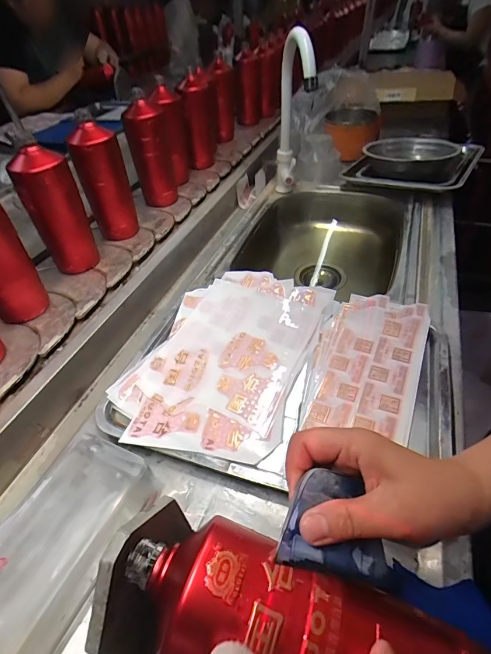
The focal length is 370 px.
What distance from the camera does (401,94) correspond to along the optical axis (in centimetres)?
130.1

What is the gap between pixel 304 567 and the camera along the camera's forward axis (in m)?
0.22

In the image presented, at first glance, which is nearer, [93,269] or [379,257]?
[93,269]

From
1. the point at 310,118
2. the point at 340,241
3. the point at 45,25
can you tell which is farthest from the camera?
the point at 45,25

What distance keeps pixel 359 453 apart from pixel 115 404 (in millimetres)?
317

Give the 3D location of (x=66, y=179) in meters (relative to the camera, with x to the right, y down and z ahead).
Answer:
(-0.277, -0.228, 0.575)

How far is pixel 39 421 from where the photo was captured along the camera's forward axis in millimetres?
464

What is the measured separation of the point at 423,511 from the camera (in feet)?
0.72

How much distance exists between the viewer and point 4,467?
0.43 metres

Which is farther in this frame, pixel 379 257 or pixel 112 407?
pixel 379 257

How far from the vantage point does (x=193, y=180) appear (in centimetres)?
93.4

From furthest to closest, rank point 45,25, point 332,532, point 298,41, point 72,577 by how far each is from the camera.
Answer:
point 45,25 → point 298,41 → point 72,577 → point 332,532

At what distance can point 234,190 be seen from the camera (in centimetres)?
89.2

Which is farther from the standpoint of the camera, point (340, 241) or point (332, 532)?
point (340, 241)

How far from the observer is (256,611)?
0.19m

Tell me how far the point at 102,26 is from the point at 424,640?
267.7cm

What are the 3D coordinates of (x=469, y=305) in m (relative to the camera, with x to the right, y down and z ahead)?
(1.062, -0.104, 1.762)

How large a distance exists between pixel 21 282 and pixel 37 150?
0.632 ft

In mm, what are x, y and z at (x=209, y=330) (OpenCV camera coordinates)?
(-53, 5, 550)

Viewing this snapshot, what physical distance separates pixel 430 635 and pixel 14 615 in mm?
294

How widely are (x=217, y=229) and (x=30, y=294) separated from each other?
16.74 inches

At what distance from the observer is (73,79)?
155.1 centimetres

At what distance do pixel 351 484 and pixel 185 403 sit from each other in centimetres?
24.9
